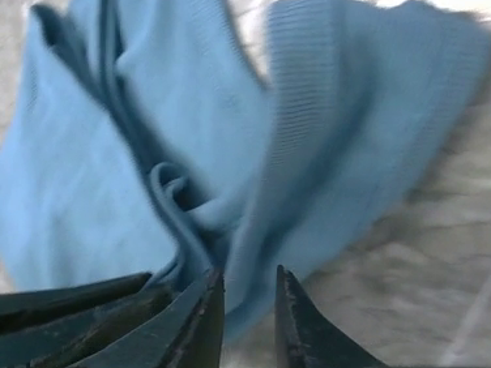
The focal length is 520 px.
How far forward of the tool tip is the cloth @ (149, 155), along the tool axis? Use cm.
10.3 cm.
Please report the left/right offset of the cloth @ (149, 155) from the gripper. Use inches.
Left 2.1 in.
